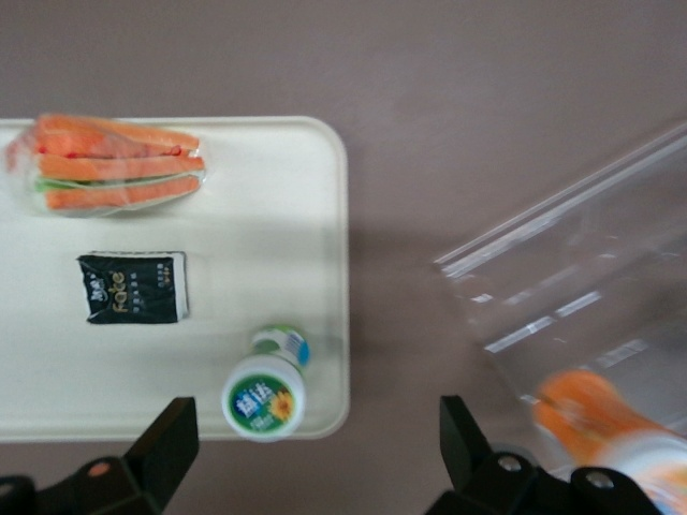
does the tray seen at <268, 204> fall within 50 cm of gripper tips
Yes.
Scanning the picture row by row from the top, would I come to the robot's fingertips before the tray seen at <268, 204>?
No.
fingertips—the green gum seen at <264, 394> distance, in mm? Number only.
131
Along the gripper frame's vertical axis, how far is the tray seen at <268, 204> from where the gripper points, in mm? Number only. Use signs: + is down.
-73
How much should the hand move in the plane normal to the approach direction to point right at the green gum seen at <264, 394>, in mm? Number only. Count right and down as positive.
(-46, 51)
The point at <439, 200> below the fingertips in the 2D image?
No.
